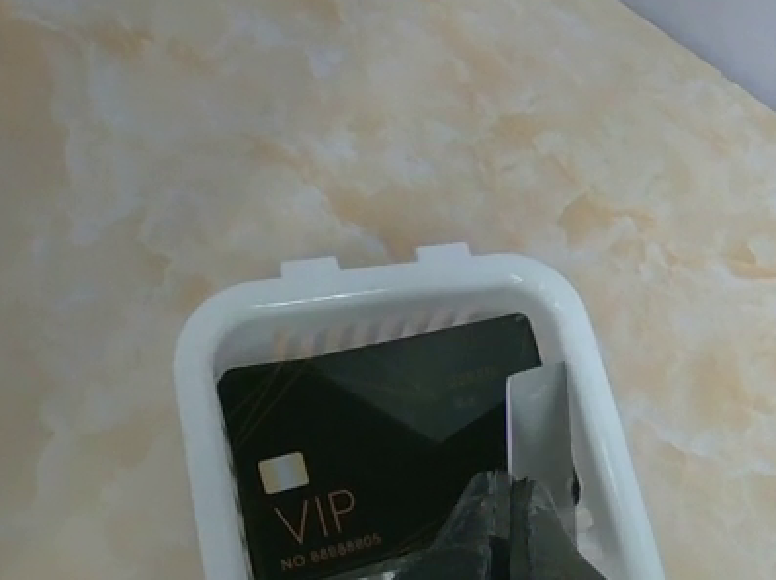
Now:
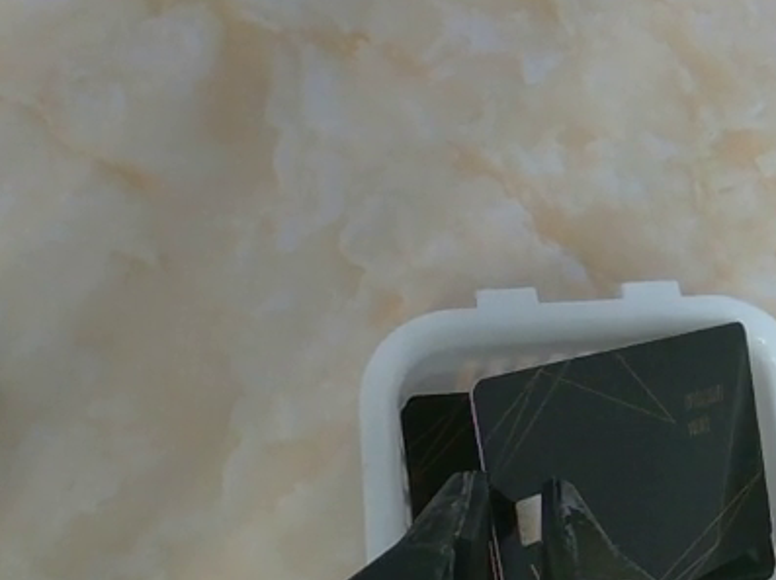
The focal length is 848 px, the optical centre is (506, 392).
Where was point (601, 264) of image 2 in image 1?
[398, 240]
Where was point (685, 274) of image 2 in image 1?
[476, 242]
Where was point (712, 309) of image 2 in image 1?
[502, 270]
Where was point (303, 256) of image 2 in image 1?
[103, 249]
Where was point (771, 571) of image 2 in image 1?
[575, 493]
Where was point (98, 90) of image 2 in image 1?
out of view
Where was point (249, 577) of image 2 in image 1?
[74, 567]
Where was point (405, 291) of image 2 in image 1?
[211, 277]
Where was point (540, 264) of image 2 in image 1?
[342, 244]
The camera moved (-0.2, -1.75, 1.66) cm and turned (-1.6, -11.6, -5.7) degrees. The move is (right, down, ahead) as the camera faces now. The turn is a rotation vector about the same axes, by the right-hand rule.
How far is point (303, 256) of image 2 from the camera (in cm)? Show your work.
In image 1: (103, 249)
Lens distortion: small
Corrected for the turn = (103, 249) rotated by (1.6, 11.6, 5.7) degrees = (311, 206)
Shift in y = 206 - 256 = -50 px
Pixels from centre = 206 - 392 = -186 px
Depth = (focal length * move down - pixels from centre * move ahead) / shift = (848 * (-1.75) - (-186) * 1.66) / (-50) = (-1484 - (-308.76)) / (-50) = -1175.24 / (-50) = 23.5 cm
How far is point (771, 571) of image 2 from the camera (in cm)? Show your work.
In image 1: (575, 493)
Lens distortion: small
Corrected for the turn = (575, 493) rotated by (1.6, 11.6, 5.7) degrees = (743, 488)
Shift in y = 488 - 571 = -83 px
Pixels from centre = 488 - 392 = 96 px
Depth = (focal length * move down - pixels from centre * move ahead) / shift = (848 * (-1.75) - 96 * 1.66) / (-83) = (-1484 - 159.36) / (-83) = -1643.36 / (-83) = 19.8 cm
